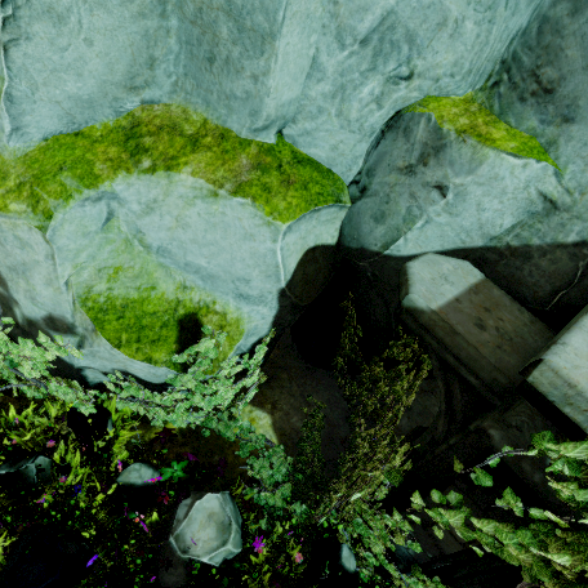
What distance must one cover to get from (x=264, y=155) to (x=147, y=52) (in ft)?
4.28

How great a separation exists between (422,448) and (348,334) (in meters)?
2.50

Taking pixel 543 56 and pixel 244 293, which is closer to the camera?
pixel 543 56

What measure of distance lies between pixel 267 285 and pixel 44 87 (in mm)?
2620

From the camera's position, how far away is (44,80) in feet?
11.8

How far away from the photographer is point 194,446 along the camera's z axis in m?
5.07

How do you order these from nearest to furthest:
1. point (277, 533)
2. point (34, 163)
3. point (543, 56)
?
1. point (543, 56)
2. point (34, 163)
3. point (277, 533)

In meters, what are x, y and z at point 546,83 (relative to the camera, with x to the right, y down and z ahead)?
(2.02, -1.67, 3.61)

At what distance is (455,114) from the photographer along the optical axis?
12.7ft

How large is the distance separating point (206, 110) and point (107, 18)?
101 centimetres

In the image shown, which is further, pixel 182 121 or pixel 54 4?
pixel 182 121

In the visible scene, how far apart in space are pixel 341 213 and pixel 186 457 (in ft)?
11.4

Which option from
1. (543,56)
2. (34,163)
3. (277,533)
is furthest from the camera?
(277,533)

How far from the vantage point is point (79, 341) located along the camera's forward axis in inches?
167

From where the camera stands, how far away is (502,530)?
8.54 ft

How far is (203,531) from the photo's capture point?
3864mm

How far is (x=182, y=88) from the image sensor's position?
4.13 metres

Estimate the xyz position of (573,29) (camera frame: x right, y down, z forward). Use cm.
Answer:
(209, -196, 342)

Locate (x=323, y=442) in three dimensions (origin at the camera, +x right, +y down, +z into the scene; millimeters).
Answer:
(413, 2176, 5788)

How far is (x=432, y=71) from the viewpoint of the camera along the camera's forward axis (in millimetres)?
3920

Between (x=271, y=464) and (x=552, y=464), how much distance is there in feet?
12.4

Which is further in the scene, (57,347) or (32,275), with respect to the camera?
(32,275)

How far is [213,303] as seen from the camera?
4.67m
